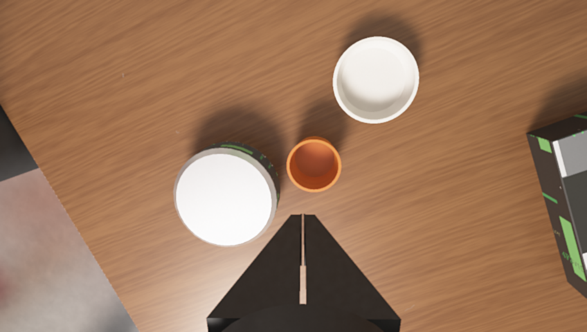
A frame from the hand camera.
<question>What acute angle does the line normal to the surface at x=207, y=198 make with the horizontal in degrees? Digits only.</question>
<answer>90</answer>
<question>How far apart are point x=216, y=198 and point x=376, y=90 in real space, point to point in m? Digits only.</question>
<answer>0.154</answer>
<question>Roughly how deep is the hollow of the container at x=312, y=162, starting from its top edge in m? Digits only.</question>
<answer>0.026</answer>
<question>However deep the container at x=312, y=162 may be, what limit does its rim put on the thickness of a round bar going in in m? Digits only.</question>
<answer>0.038</answer>
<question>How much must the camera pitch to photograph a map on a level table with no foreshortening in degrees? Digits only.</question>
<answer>15</answer>
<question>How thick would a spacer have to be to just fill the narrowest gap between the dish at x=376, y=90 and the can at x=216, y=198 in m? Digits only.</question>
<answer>0.075</answer>
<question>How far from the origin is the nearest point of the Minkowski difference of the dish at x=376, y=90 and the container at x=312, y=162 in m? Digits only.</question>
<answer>0.027</answer>
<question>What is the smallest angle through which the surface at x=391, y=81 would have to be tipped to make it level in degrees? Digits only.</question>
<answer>0</answer>
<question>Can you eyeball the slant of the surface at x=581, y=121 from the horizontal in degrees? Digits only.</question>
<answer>90</answer>
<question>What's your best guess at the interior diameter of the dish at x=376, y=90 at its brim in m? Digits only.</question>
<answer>0.059</answer>
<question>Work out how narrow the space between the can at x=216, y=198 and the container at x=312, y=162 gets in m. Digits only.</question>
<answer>0.013</answer>
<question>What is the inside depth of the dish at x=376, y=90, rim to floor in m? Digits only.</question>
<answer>0.014</answer>
